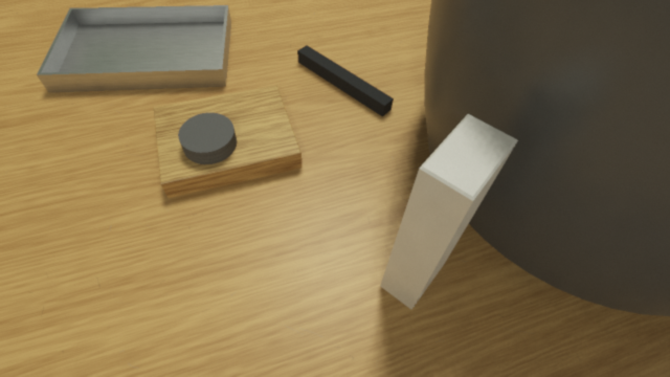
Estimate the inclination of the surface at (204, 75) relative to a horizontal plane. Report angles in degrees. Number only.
90
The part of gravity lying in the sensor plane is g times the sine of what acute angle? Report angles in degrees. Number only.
36
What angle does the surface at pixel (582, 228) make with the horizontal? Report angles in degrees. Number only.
81
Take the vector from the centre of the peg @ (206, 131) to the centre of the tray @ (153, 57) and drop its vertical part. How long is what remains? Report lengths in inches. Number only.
4.7
